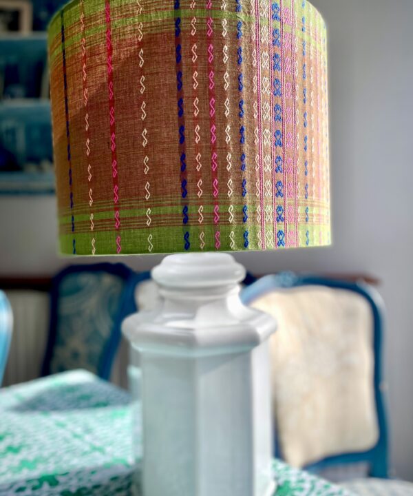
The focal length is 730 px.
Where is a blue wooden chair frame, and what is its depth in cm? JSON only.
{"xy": [377, 313], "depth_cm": 196.3}
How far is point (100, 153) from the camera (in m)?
1.162
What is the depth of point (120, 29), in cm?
114.2
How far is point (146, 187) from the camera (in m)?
1.140
